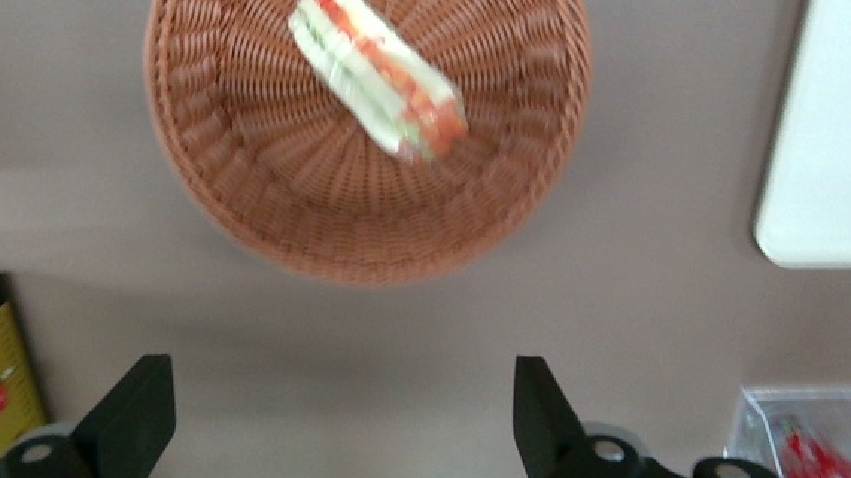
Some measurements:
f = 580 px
the sandwich aperture needed (millimetres): 51
the sandwich/the basket closer to camera: sandwich
spatial distance the basket at [210, 157] to the sandwich at [376, 85] (millimetres): 154
